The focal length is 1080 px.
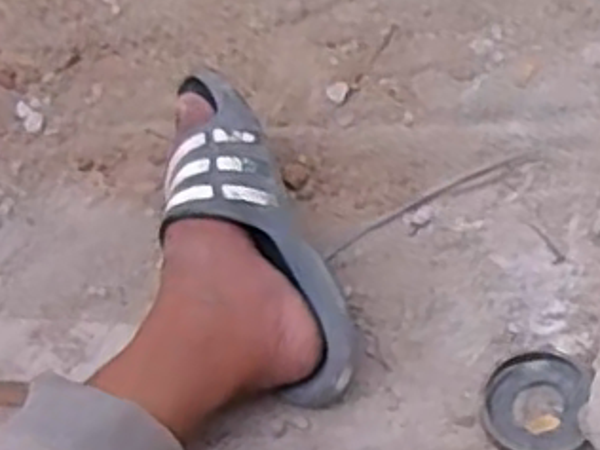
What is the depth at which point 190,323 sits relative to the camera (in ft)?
2.398

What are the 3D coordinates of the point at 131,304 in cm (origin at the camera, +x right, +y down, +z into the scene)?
(-13.2, 6.5, 87.1)

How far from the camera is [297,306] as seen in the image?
76.3cm

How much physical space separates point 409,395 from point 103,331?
0.767 feet

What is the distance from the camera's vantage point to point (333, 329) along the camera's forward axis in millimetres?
744

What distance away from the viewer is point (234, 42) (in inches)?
39.98

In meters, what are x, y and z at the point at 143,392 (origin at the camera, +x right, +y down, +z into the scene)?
(-0.101, 0.109, 0.702)

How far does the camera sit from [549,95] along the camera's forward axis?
3.034 ft

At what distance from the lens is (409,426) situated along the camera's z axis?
0.766 m

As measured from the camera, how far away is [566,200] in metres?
0.866

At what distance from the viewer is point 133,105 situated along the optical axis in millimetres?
974

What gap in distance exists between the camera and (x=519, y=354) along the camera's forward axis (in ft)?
2.561

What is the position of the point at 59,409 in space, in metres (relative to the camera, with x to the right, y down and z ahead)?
(-0.145, 0.113, 0.663)
